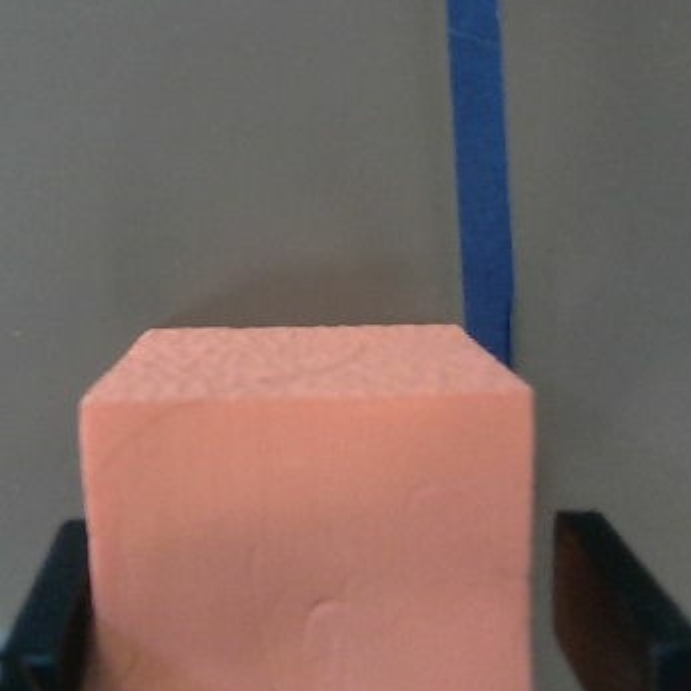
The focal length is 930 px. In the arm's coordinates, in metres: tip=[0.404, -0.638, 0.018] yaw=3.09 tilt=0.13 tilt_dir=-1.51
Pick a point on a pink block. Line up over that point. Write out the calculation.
Pink block: pixel (309, 494)
Going straight down, the gripper lands at: (327, 553)
Gap right in the picture ≈ -0.004 m
Gap up in the picture ≈ 0.023 m
Picture right, in the arm's axes = (cos(yaw), sin(yaw)) = (cos(3.09), sin(3.09)) = (-0.999, 0.052)
Picture up, in the arm's axes = (-sin(yaw), cos(yaw)) = (-0.052, -0.999)
Move = gap right × picture right + gap up × picture up = -0.004 × (-0.999, 0.052) + 0.023 × (-0.052, -0.999) = (0.003, -0.023) m
New position = tip + move = (0.404, -0.638) + (0.003, -0.023) = (0.407, -0.661) m
Distance to move = √(0.003² + (-0.023)²) = 0.023 m
Lined up before moving (within 0.02 m)? 0.023 ≥ 0.02, so no
